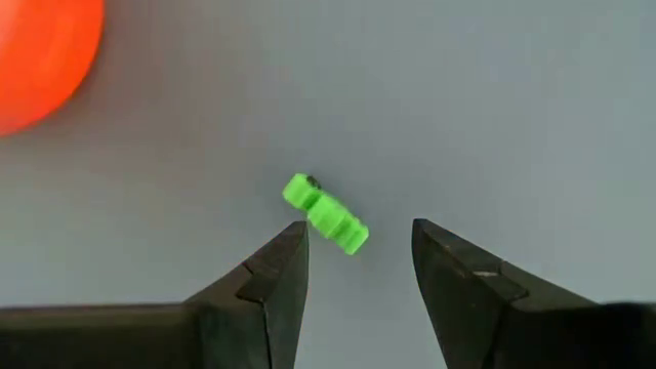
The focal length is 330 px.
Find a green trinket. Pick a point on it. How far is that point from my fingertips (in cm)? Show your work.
Where the fingertips would meet: at (358, 239), depth ≈ 10.9 cm
Green trinket: at (325, 214), depth ≈ 11.8 cm
Ahead = object depth - fingertip depth = 11.8 - 10.9 = 0.9 cm
Right of the fingertips ≈ -1.1 cm
Down from the fingertips ≈ -0.7 cm
Straight-line distance = √(ahead² + right² + down²) = √(0.9² + (-1.1)² + (-0.7)²) = 1.6 cm
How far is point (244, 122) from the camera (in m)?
0.127
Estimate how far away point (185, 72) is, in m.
0.124
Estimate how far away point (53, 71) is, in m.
0.100
